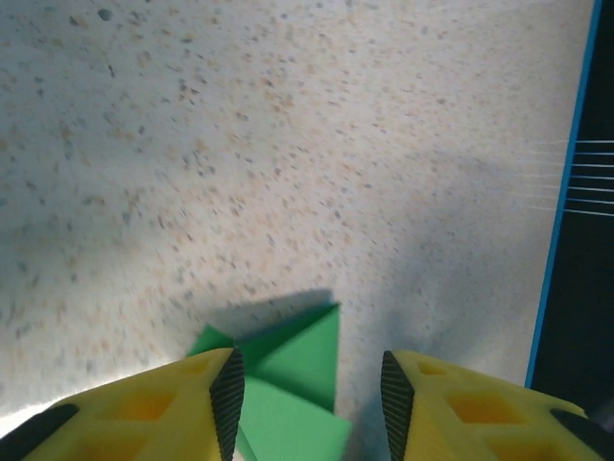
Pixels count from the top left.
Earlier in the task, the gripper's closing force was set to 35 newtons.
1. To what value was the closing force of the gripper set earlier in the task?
The closing force was set to 35 newtons.
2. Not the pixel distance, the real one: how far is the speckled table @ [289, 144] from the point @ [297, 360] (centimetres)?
9.6
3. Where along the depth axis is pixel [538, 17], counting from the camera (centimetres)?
35.5
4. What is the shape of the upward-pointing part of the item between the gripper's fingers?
Pointed and roughly triangular.
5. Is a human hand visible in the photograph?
No, none is visible.
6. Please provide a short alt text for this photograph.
A gripper with yellow and black fingers is positioned over a green object on a pale speckled surface.
